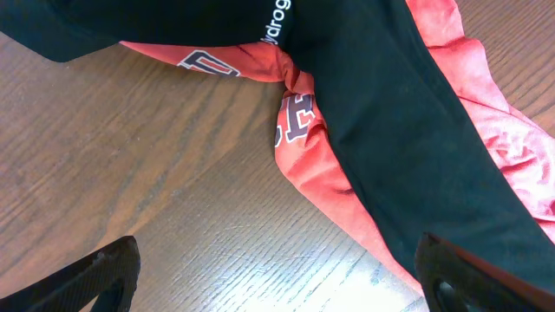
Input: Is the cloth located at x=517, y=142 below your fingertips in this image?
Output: no
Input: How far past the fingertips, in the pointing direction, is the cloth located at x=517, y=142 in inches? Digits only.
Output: 6.3
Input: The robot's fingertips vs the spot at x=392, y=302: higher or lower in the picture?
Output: higher
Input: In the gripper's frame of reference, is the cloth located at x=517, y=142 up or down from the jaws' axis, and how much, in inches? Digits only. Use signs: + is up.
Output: -0.9
